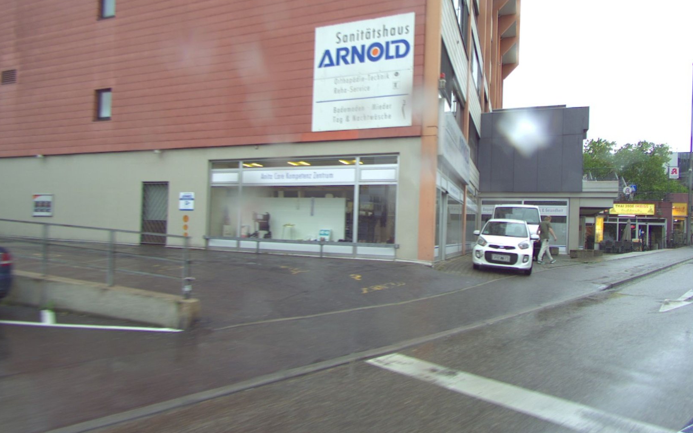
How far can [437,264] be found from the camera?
38.2 ft

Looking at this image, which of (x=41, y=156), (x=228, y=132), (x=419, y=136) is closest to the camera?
(x=419, y=136)

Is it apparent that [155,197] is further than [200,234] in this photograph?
Yes

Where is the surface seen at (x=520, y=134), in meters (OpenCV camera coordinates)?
(9.92, -4.49, 24.01)

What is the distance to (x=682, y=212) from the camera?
3215 cm

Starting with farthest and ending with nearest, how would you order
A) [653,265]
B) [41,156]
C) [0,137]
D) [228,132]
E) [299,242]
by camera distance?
[0,137] → [41,156] → [653,265] → [228,132] → [299,242]

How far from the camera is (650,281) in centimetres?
1120

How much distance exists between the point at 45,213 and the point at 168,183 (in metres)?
6.43

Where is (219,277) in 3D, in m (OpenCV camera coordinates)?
(-2.60, 1.20, 8.67)

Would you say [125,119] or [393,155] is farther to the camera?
[125,119]

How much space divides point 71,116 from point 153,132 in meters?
4.27

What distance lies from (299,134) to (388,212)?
347cm

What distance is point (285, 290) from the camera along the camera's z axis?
7.85 m

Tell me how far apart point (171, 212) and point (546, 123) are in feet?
65.7

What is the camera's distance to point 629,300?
27.8 ft

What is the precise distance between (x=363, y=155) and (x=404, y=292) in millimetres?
4837

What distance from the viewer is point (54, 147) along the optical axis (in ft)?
55.2

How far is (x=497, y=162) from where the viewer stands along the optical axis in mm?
24441

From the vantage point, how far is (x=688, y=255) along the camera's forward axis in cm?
2003

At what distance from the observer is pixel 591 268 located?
13.0m

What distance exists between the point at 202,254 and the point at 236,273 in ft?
11.8

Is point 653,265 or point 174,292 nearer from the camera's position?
point 174,292

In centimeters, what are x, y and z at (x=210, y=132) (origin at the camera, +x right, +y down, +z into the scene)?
(-447, -264, 1397)
